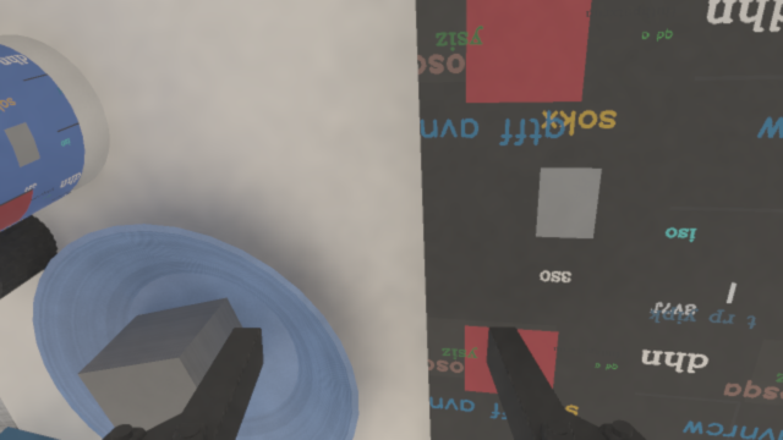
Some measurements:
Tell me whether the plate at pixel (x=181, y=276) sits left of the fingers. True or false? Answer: true
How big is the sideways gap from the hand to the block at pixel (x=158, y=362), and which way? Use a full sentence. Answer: The left-right offset of the block at pixel (x=158, y=362) with respect to the end effector is 8.5 cm left.
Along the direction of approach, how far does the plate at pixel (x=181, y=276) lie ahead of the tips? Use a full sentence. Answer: Looking down the gripper's axis, the fingertips are behind the plate at pixel (x=181, y=276) by 7.0 cm.
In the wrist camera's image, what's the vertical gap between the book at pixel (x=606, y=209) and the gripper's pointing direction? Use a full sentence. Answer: To line the gripper up with the book at pixel (x=606, y=209) in its own frame, it must move 4.5 cm up.
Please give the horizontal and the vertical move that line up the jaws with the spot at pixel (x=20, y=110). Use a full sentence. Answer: In the wrist camera view, aligning the jaws with the spot at pixel (x=20, y=110) takes a move of 11.9 cm left and 7.3 cm up.
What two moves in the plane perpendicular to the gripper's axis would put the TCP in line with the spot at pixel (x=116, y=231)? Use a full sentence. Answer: For a straight-on approach to the spot at pixel (x=116, y=231), shift the end effector 10.3 cm left and 2.4 cm up.
